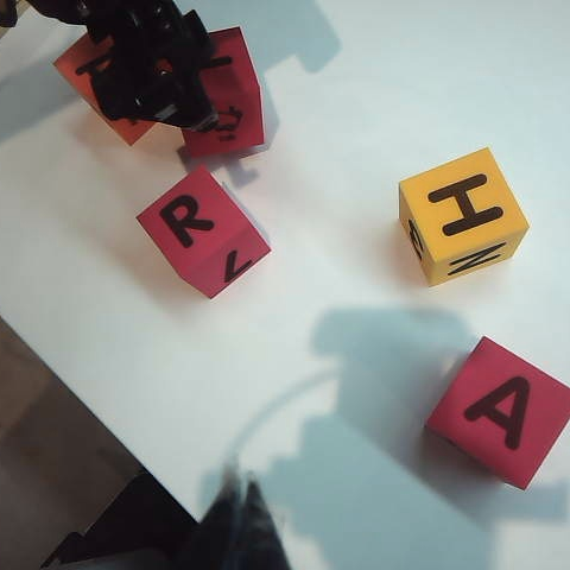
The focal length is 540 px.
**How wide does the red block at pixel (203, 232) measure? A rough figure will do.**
Approx. 7 centimetres

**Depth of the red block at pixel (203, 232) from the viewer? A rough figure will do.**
Approx. 31 centimetres

